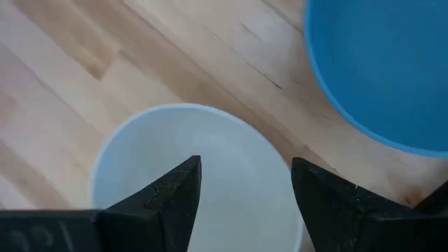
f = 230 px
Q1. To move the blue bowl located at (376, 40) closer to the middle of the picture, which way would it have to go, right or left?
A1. left

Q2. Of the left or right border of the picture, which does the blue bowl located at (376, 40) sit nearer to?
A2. right

